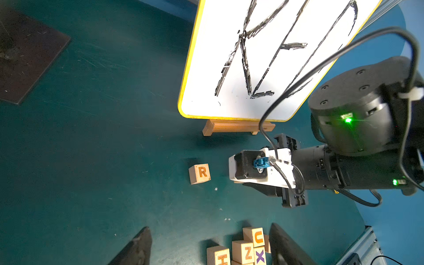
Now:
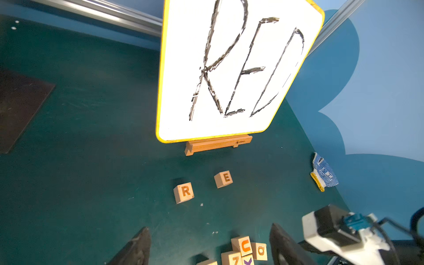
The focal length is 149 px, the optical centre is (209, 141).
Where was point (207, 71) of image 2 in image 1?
[245, 38]
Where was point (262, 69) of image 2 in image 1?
[303, 46]
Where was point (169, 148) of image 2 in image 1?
[187, 125]
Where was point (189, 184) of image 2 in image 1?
[206, 165]
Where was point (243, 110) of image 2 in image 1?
[272, 93]
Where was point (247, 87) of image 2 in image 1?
[283, 66]
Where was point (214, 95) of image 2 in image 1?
[246, 69]
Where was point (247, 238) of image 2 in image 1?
[260, 229]
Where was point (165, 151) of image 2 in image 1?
[183, 127]
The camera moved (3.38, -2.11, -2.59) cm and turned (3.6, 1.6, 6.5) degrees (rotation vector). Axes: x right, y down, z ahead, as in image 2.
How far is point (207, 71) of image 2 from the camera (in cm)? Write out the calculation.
In image 1: (245, 38)
Lens distortion: small, but non-square pixels can throw off triangulation
Depth ≈ 25.0 cm
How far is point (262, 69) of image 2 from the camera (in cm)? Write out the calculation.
In image 1: (303, 46)
Lens distortion: small, but non-square pixels can throw off triangulation
Depth ≈ 30.7 cm
